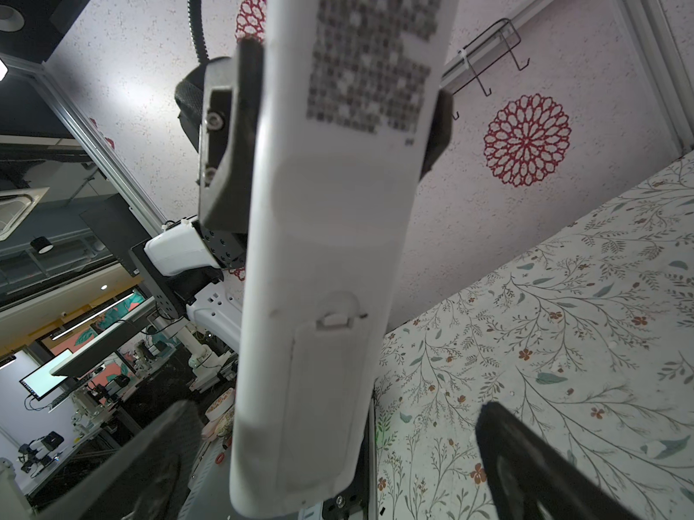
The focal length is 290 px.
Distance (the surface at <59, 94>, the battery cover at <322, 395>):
37.8 inches.
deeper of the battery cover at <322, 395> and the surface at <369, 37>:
The battery cover at <322, 395>.
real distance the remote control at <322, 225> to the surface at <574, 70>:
29.5 inches.
